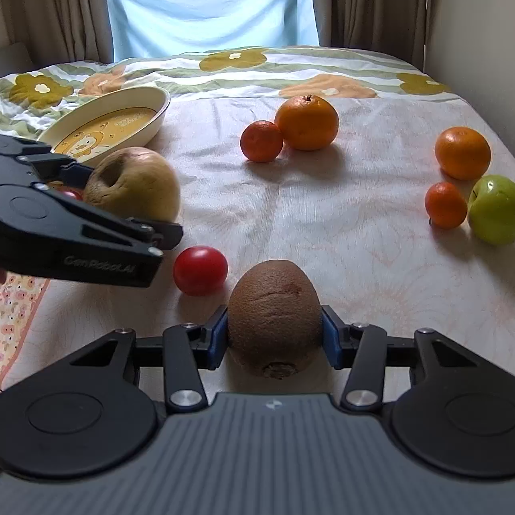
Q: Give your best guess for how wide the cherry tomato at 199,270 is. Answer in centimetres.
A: Somewhere near 3.4 centimetres.
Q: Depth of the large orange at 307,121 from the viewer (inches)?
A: About 9.9 inches from the camera.
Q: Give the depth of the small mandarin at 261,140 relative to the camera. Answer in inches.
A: 9.9 inches from the camera.
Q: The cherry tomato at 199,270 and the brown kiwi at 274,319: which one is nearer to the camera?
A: It's the brown kiwi.
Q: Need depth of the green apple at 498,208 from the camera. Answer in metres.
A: Approximately 0.171 metres.
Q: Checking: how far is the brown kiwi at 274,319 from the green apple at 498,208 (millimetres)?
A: Straight line: 182 millimetres.
